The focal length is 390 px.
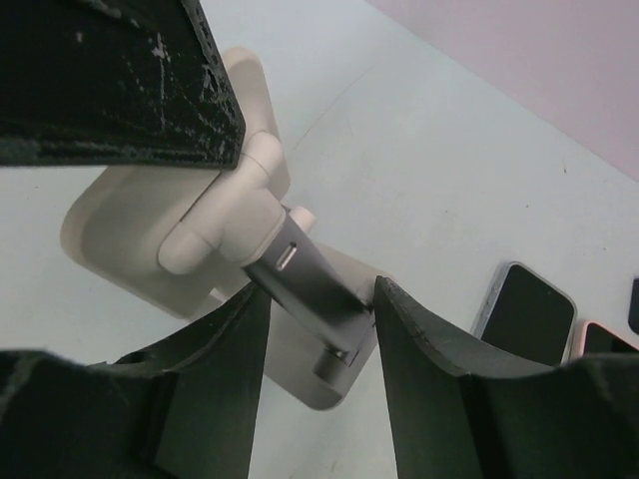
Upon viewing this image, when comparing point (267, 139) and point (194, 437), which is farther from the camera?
point (267, 139)

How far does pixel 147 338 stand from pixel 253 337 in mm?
171

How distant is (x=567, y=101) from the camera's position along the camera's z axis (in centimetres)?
46.3

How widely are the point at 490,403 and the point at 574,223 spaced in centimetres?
45.5

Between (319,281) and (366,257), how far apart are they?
20.9 cm

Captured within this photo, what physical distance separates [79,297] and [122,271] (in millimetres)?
204

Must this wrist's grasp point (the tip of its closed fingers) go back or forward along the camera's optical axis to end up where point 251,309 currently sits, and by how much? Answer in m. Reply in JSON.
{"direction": "back", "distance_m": 0.035}

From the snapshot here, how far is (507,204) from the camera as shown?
408 mm

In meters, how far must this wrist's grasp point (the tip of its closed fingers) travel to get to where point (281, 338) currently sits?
0.028

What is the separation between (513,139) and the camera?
463mm

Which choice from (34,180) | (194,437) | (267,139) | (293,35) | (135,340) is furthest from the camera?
(293,35)

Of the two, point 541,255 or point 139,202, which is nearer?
point 139,202

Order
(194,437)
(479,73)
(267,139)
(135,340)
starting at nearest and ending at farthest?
(194,437), (267,139), (135,340), (479,73)

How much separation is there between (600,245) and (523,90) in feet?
0.688

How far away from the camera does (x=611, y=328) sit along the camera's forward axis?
36.7 centimetres

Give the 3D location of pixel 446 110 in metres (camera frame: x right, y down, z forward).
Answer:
(0.143, -0.155, 0.454)

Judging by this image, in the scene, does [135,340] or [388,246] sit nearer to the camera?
[135,340]

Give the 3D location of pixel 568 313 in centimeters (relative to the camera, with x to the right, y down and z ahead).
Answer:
(22.2, 6.4, 35.0)

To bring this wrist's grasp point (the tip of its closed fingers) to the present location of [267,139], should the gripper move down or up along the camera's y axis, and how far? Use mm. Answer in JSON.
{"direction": "up", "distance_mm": 45}

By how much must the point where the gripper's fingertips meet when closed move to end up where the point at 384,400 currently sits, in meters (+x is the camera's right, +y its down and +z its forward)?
(0.045, 0.096, 0.129)

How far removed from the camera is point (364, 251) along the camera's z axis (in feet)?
1.093

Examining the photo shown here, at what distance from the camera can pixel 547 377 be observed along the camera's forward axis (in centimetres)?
4.0

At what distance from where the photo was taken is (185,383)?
2.48 inches

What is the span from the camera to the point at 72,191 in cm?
28.9

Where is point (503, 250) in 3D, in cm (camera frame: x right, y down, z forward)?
(17.4, 0.8, 37.7)

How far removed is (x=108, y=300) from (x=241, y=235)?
0.669 ft

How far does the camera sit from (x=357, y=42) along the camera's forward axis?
0.470 m
